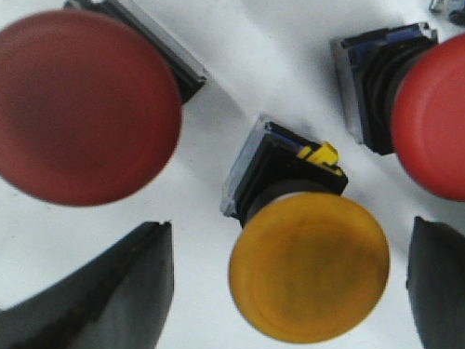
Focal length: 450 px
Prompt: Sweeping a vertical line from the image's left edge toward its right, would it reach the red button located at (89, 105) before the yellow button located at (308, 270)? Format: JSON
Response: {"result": "yes"}

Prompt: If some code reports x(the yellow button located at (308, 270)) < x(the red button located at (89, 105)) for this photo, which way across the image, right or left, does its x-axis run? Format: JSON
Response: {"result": "left"}

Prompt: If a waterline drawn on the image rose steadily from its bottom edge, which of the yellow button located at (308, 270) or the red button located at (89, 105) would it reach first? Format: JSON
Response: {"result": "the yellow button"}

